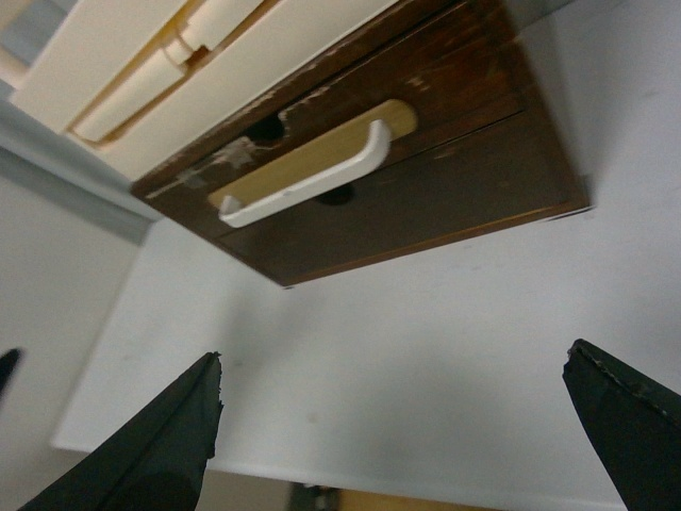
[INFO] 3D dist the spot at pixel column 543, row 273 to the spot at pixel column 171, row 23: 31.4 cm
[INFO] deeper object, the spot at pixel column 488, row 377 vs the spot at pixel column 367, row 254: The spot at pixel column 367, row 254
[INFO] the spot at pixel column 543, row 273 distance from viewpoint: 33.3 cm
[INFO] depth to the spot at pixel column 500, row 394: 31.0 cm
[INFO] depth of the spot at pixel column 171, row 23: 25.4 cm
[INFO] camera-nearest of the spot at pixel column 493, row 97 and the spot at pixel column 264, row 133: The spot at pixel column 493, row 97
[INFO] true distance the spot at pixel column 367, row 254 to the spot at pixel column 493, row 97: 21.6 cm
